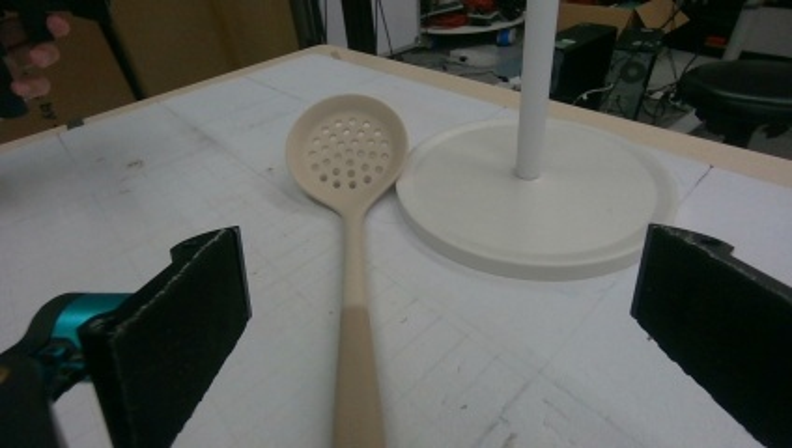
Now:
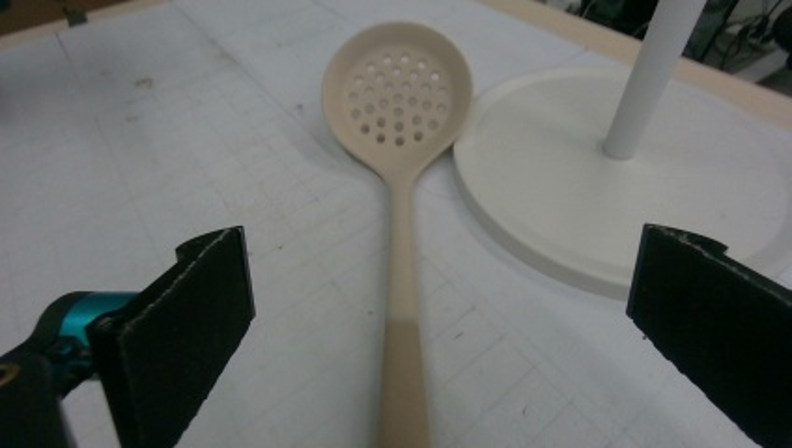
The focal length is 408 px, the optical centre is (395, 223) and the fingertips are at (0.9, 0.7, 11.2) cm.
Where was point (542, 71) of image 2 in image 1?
[467, 125]
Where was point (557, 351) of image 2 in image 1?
[486, 323]
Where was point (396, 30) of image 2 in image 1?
[344, 101]
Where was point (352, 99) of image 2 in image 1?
[311, 156]
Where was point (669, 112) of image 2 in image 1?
[567, 145]
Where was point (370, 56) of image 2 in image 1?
[324, 123]
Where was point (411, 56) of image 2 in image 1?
[358, 120]
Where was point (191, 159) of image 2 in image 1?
[177, 217]
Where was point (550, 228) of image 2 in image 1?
[476, 233]
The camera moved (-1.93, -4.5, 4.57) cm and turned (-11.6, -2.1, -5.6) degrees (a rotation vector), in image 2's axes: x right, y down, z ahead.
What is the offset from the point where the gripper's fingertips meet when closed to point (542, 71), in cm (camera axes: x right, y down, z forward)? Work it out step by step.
Same point in image 1: (467, 125)
Lens distortion: small
Corrected for the turn = (467, 125) rotated by (11.6, 2.1, 5.6) degrees = (503, 40)
Shift in x = 503 - 542 = -39 px
Pixels from centre = 503 - 395 = 108 px
Depth = (focal length * move right - pixels from centre * move ahead) / shift = (408 * (-1.93) - 108 * 4.57) / (-39) = (-787.44 - 493.56) / (-39) = -1281 / (-39) = 32.8 cm
Right of the camera = (x - centre x) * depth / focal length = (542 - 395) * 32.8 / 408 = 11.8 cm
Down from the camera = (y - centre y) * depth / focal length = (71 - 223) * 32.8 / 408 = -12.2 cm
Offset = (right, down, depth) - fingertips = (11.8, -12.2, 32.8) - (0.9, 0.7, 11.2) = (10.9, -12.9, 21.6) cm
Between the fingers? no
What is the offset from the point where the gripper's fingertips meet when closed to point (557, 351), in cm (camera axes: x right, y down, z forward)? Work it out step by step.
Same point in image 1: (486, 323)
Lens distortion: small
Corrected for the turn = (486, 323) rotated by (11.6, 2.1, 5.6) degrees = (493, 248)
Shift in y = 248 - 351 = -103 px
Pixels from centre = 248 - 223 = 25 px
Depth = (focal length * move down - pixels from centre * move ahead) / shift = (408 * (-4.5) - 25 * 4.57) / (-103) = (-1836 - 114.25) / (-103) = -1950.25 / (-103) = 18.9 cm
Right of the camera = (x - centre x) * depth / focal length = (557 - 395) * 18.9 / 408 = 7.5 cm
Down from the camera = (y - centre y) * depth / focal length = (351 - 223) * 18.9 / 408 = 5.9 cm
Offset = (right, down, depth) - fingertips = (7.5, 5.9, 18.9) - (0.9, 0.7, 11.2) = (6.6, 5.2, 7.7) cm
Between the fingers? no
